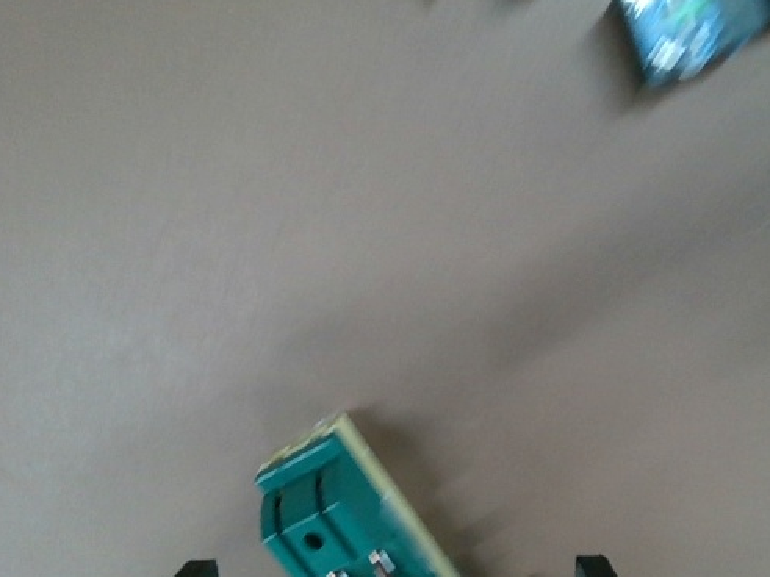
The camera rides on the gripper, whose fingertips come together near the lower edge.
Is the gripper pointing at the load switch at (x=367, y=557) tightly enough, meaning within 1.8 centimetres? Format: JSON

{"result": false}

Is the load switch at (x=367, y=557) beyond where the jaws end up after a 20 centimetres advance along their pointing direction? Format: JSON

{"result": false}

